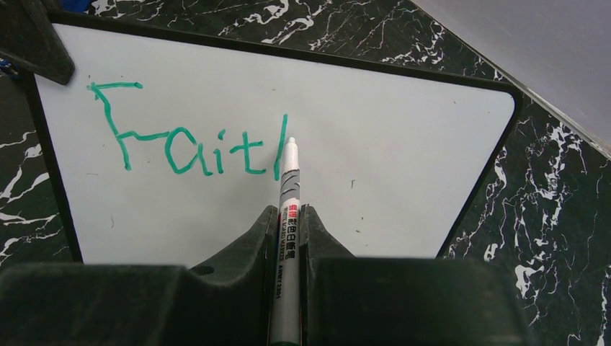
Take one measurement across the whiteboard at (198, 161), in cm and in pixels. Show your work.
True size ≈ 27.9 cm
Edges: (51, 140), (465, 200)
Apparent size = √((465 − 51)² + (200 − 140)²) = 418 px
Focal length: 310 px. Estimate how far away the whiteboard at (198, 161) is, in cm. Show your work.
Depth = focal length × true size ÷ apparent size = 310 × 27.9 ÷ 418 = 20.7 cm
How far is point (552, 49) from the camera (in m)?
0.473
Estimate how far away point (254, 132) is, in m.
0.190
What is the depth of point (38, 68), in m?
0.148
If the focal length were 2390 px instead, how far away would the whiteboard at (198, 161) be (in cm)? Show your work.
Depth = focal length × true size ÷ apparent size = 2390 × 27.9 ÷ 418 = 159.5 cm
